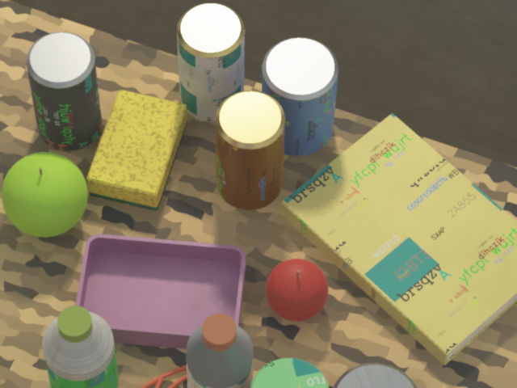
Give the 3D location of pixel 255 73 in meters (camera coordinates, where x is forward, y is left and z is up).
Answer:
(2.524, 0.004, 0.167)

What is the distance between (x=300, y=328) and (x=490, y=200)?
23.0 centimetres

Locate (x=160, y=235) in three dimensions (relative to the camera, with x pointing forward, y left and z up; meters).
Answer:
(1.783, 0.097, -0.041)

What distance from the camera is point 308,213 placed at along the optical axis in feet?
5.809

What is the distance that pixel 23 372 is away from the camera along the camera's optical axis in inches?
67.15

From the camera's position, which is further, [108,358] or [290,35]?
[290,35]

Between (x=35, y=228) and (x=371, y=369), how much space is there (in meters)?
0.349

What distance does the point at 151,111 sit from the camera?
71.63 inches

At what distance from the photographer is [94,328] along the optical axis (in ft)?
5.247

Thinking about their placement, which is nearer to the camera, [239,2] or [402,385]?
[402,385]

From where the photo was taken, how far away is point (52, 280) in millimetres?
1756

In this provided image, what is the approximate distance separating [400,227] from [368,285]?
70 millimetres

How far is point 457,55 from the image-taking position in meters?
2.313

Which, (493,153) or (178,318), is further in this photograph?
(493,153)

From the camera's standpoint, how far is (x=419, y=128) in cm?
248.2

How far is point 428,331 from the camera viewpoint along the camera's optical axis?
5.599 ft

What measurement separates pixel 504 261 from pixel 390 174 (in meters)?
0.145
